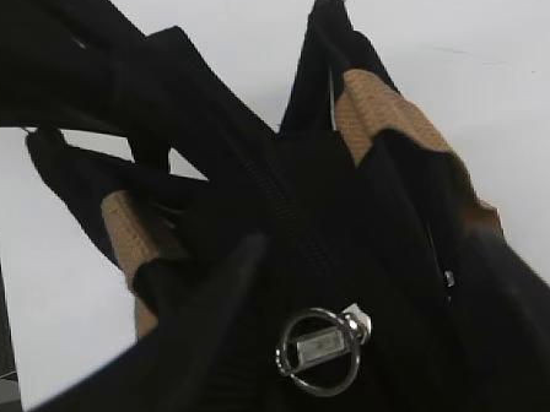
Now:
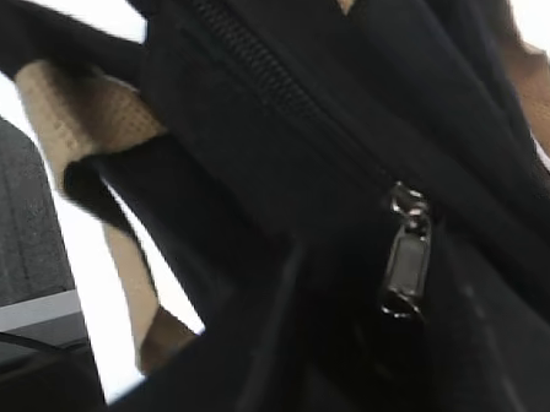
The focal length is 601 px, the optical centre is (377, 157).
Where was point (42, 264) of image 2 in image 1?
out of view
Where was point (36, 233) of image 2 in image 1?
out of view
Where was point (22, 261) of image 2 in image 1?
out of view
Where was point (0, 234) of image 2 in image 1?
out of view
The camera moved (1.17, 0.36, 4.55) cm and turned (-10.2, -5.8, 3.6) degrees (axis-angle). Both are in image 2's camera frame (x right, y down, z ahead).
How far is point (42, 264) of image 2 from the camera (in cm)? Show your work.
Match in image 1: out of view, so can't triangulate
Estimated depth ≈ 118.5 cm
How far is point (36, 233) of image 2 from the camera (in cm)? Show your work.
Match in image 1: out of view, so can't triangulate
Estimated depth ≈ 120.1 cm
